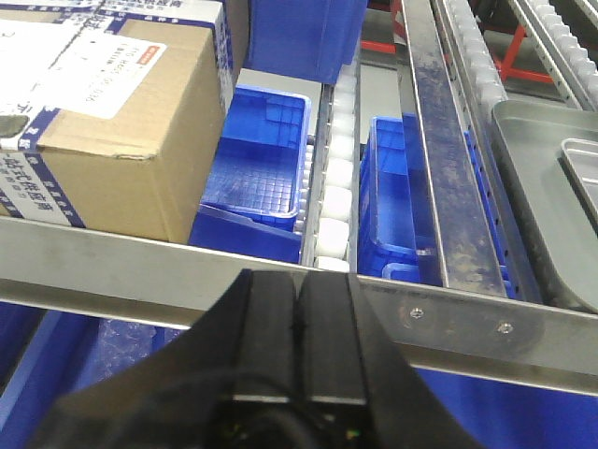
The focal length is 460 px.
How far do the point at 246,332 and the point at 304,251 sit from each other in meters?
0.242

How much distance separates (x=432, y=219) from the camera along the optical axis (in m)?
0.336

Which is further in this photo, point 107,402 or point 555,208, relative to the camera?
point 555,208

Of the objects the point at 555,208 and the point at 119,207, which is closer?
the point at 119,207

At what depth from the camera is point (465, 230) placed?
0.327 m

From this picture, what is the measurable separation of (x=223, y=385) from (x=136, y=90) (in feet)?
0.764

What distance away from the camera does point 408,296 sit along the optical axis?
288 millimetres

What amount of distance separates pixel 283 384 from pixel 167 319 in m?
0.284

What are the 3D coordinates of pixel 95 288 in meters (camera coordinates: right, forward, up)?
(-0.134, 0.323, -0.059)

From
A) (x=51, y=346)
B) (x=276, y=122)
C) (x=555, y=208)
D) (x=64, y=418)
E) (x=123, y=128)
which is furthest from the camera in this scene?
(x=276, y=122)

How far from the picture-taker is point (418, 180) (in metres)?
0.378

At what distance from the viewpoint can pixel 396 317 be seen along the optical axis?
0.982 feet

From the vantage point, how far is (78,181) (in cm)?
25.0

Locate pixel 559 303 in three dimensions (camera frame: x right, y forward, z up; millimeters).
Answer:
(177, 305, -65)

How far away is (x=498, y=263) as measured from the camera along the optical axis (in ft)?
1.037

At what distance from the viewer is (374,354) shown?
0.084 metres

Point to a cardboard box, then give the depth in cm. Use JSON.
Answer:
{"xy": [113, 123], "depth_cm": 24.9}

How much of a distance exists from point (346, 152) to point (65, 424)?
14.45 inches
